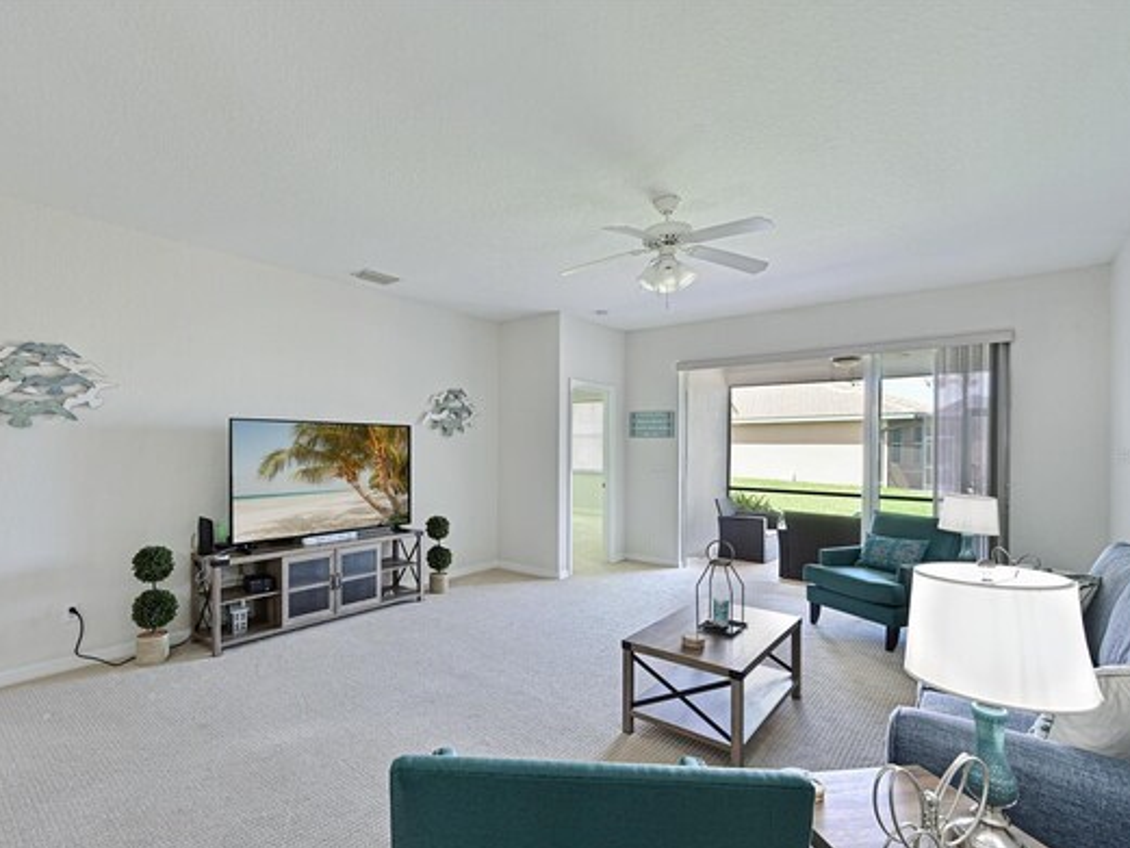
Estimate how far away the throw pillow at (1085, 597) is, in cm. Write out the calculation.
Endpoints: (1085, 573), (1085, 616)
Real size ≈ 18.9 cm
Apparent size = 616 − 573 = 43 px
Focal length ≈ 570 px
Depth = focal length × real size / apparent size = 570 × 18.9 / 43 = 250.5 cm
